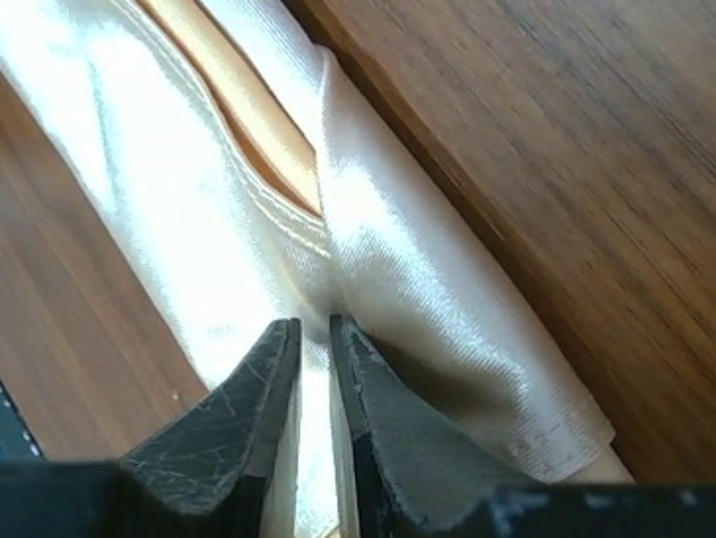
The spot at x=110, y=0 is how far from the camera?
151mm

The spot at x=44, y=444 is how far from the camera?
342mm

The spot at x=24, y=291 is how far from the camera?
289mm

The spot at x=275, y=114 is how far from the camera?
134mm

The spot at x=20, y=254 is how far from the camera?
277mm

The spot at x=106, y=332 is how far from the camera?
247mm

